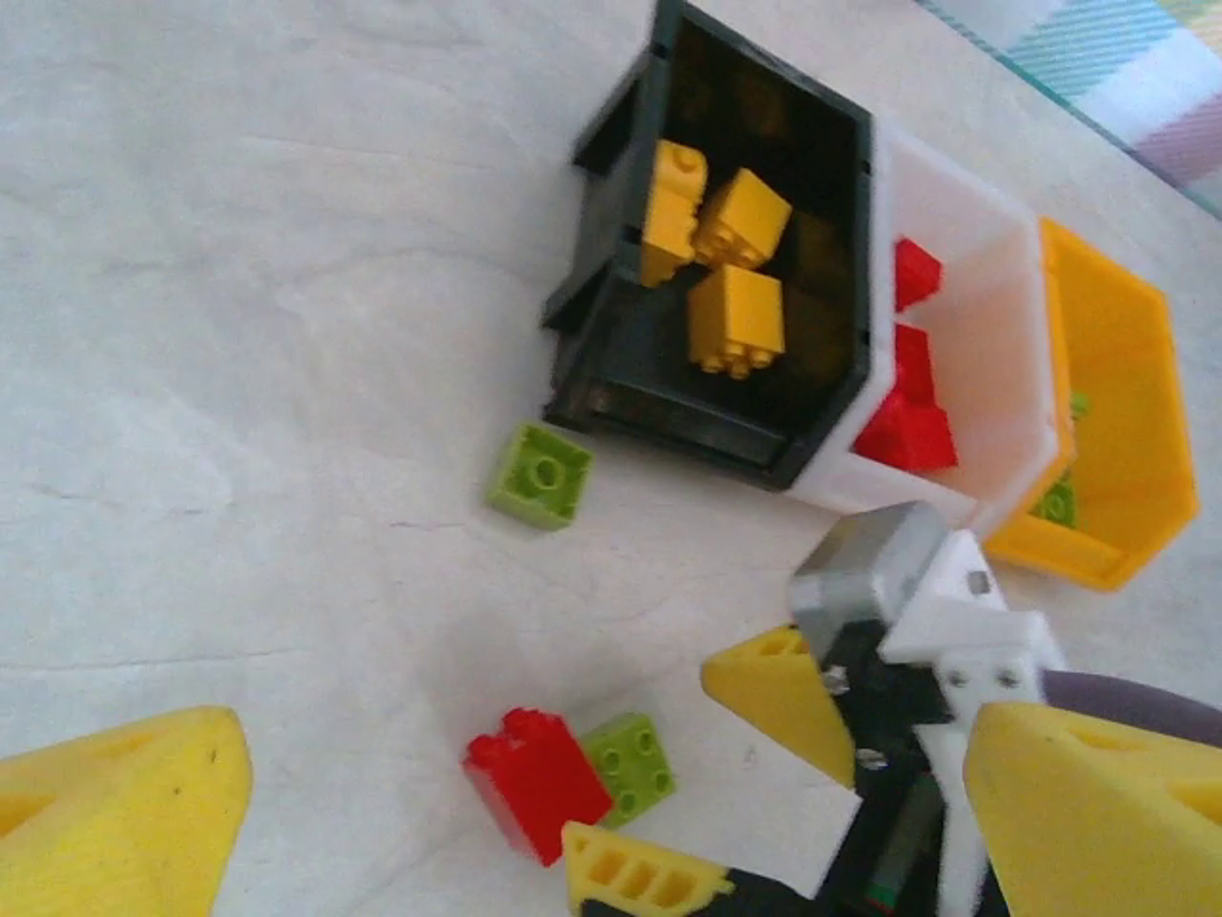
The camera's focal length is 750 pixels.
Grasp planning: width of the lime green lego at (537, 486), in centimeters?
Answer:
3.5 centimeters
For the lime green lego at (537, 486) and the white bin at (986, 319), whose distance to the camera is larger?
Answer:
the white bin
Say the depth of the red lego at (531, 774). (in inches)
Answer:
9.9 inches
